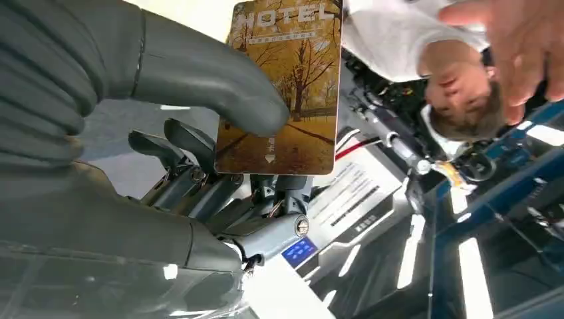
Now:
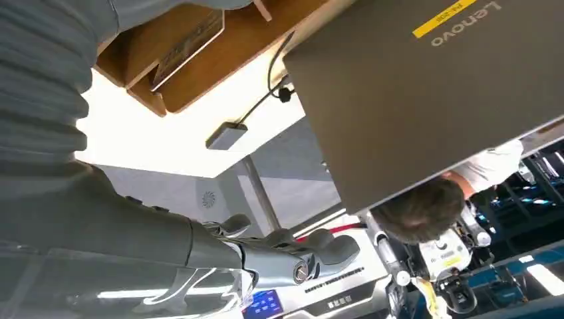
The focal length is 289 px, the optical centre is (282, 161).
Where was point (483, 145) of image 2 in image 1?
out of view
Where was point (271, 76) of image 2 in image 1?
out of view
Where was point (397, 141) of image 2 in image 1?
out of view
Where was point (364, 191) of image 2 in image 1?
out of view
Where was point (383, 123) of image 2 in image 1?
out of view
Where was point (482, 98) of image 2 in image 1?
out of view
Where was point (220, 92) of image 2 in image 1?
out of view
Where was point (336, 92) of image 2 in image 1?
out of view
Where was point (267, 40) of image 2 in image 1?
out of view
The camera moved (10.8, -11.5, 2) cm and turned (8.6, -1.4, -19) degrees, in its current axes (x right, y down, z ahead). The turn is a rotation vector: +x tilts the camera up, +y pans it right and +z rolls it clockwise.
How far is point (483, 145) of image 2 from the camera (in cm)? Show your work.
In image 1: out of view, so can't triangulate
Estimated depth ≈ 23.1 cm
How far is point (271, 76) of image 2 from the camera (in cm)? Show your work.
In image 1: out of view, so can't triangulate
Estimated depth ≈ 43.2 cm
